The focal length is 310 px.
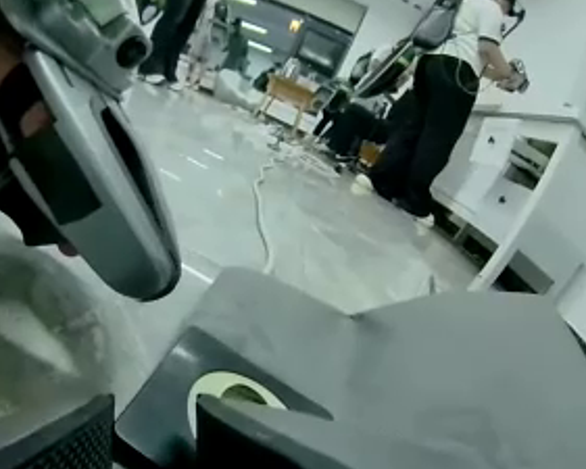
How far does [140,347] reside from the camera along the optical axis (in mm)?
155

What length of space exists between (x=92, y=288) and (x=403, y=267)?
60.4cm

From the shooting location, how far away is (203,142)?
2.517 ft

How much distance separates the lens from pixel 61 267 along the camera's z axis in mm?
162

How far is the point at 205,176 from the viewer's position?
498 mm

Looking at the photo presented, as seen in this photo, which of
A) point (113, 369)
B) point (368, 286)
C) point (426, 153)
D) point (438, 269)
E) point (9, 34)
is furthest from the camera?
point (426, 153)

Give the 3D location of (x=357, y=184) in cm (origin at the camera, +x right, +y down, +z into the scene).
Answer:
(35.5, -26.8, 181.1)

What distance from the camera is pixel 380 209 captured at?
1362 millimetres

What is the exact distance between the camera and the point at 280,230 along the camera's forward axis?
0.448 m

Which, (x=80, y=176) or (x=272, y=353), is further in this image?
(x=272, y=353)

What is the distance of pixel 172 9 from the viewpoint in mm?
1971

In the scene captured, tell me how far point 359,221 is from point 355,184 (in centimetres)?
94.8

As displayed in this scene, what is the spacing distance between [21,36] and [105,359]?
0.155m

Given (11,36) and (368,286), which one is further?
(368,286)

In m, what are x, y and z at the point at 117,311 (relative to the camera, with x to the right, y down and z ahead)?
(-0.102, 0.048, 0.165)

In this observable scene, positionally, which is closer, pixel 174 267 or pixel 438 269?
pixel 174 267

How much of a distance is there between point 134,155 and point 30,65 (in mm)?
66

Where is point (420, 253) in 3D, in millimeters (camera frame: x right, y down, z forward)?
(359, 50, 938)

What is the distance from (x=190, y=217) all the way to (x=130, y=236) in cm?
23.2

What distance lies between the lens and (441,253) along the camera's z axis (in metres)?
1.235

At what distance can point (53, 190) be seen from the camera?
0.288 feet

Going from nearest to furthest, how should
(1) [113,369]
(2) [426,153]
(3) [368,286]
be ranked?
(1) [113,369] < (3) [368,286] < (2) [426,153]

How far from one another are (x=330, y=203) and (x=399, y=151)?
1298 mm
